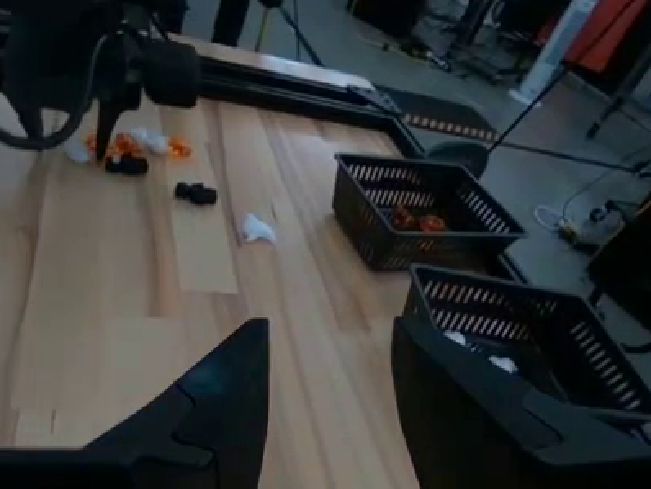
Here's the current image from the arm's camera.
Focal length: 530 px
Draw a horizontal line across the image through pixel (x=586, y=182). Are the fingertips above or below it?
below
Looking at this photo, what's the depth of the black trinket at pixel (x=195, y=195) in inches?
approx. 17.2 inches
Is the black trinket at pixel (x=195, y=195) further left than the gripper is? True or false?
true
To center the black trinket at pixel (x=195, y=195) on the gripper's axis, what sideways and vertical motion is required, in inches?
left: 3.1 inches / down: 2.3 inches
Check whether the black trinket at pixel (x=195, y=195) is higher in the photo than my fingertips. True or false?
true
